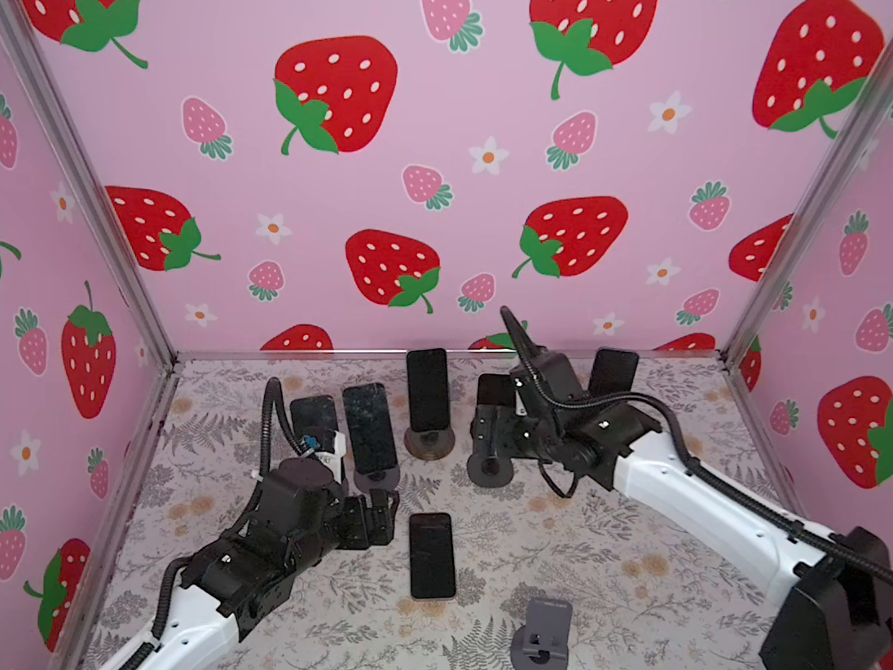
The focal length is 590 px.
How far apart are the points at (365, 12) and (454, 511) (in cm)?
74.9
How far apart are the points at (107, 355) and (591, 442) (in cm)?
87.2
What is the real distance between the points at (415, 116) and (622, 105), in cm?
31.2
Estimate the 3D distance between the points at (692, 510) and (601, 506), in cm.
49.7
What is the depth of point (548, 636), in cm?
80.1
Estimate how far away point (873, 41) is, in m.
0.831
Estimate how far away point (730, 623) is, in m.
0.885
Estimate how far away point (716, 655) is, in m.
0.858
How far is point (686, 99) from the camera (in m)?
0.887
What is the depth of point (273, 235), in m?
1.061
